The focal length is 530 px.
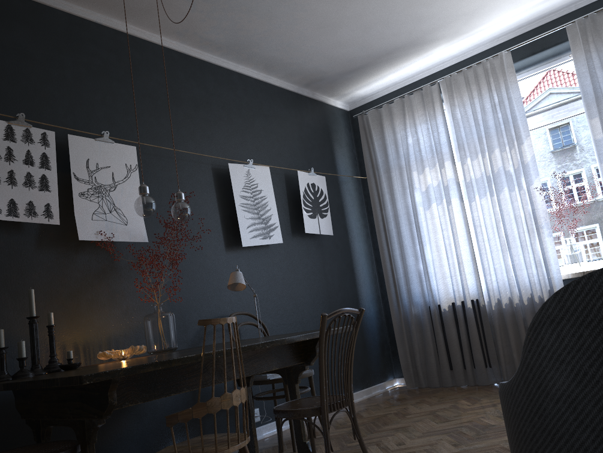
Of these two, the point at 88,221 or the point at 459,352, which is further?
the point at 459,352

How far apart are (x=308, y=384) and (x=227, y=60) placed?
277 cm

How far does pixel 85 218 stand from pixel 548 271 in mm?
3456

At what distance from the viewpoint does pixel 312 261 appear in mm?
4774

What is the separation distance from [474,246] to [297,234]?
1.56 meters

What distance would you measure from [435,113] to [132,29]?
9.05ft

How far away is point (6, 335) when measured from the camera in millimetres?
2733

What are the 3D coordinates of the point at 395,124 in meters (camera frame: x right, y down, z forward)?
(0.93, -1.02, 5.30)

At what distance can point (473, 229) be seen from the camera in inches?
185

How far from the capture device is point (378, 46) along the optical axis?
15.2ft

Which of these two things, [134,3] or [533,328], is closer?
[533,328]

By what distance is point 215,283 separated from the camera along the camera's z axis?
3.86 m

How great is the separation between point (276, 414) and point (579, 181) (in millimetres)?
3222

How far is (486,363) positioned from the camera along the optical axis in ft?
15.2

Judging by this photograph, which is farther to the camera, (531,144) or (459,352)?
(459,352)

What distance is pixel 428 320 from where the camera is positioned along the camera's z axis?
4964 mm

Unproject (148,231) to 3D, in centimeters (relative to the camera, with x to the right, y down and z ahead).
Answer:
(-102, 3, 353)

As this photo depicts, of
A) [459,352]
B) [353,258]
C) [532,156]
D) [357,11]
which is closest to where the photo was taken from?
[357,11]

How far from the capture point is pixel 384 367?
5.26 meters

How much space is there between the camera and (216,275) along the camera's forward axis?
153 inches

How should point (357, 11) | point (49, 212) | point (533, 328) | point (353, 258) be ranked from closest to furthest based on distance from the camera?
1. point (533, 328)
2. point (49, 212)
3. point (357, 11)
4. point (353, 258)

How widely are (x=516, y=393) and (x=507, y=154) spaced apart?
147 inches

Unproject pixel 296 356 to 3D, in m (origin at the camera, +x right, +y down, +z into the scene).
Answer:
(-0.03, 0.70, 2.87)
